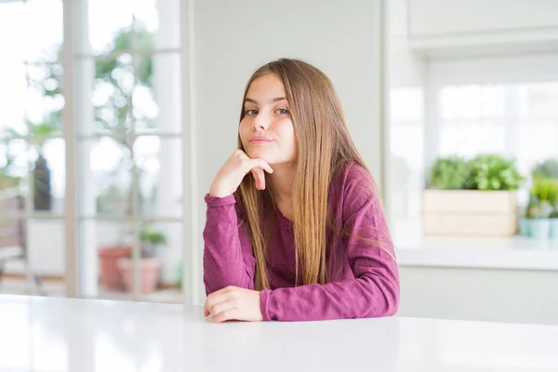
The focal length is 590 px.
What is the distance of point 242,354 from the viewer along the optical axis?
2.63 feet

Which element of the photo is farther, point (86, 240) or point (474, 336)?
point (86, 240)

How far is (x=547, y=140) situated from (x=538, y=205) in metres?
0.37

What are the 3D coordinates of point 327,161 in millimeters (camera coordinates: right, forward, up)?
(116, 1411, 59)

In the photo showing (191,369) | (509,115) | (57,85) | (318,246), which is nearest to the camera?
(191,369)

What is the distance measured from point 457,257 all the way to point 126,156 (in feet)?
11.5

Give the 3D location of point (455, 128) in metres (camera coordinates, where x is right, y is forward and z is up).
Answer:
(0.87, 2.92, 0.28)

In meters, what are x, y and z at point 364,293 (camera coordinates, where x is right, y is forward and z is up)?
(0.16, 1.11, -0.20)

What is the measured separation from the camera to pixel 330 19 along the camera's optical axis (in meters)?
2.42

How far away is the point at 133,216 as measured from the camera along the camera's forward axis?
287cm

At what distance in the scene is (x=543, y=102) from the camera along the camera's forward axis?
2.79 metres

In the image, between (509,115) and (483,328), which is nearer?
(483,328)

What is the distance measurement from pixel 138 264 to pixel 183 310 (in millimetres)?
1882

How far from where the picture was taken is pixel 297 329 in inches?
37.5

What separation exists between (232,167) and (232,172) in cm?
1

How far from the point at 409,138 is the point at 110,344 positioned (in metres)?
1.97

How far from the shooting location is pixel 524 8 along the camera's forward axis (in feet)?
7.56

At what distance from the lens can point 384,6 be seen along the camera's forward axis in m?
2.32

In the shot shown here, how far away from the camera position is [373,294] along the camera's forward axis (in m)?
1.12

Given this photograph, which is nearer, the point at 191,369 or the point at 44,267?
the point at 191,369

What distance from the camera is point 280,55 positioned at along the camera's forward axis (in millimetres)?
2494

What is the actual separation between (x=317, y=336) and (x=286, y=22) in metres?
1.81

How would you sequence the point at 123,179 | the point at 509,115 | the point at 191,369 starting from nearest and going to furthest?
the point at 191,369
the point at 509,115
the point at 123,179
